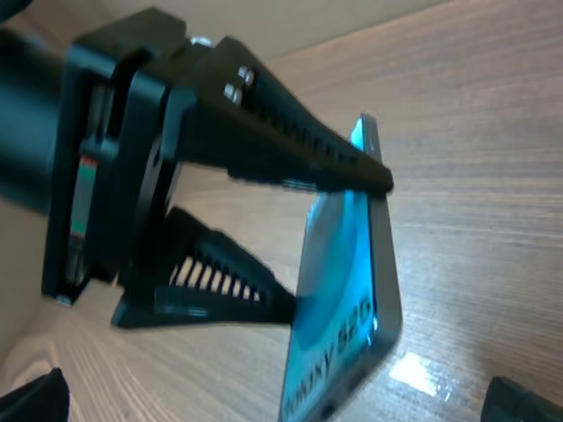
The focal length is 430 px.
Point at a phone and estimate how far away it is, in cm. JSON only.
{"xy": [346, 326], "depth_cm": 11.8}
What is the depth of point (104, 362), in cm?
52.4
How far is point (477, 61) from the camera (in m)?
0.38
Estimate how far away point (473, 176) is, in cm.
31.8
